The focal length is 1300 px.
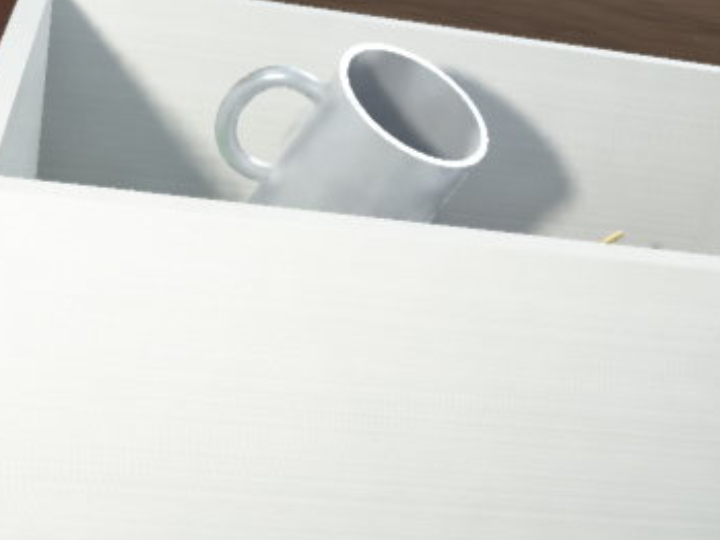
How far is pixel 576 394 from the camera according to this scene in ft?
1.48

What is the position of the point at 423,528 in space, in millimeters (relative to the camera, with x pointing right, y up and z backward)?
(23, -92, -467)

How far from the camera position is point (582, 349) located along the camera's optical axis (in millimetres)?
445

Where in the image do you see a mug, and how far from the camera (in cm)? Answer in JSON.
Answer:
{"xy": [357, 151], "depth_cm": 56.0}

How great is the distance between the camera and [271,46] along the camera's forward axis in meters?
0.68

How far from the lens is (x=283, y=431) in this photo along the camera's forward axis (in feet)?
1.45

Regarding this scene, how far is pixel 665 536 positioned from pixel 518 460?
2.75 inches

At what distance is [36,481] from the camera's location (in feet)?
1.43

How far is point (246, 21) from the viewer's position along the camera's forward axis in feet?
2.20

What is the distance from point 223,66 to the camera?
2.231ft

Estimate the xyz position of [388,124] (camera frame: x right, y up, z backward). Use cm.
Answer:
(1.4, 7.1, -63.2)

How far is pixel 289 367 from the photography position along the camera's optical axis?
0.43 meters
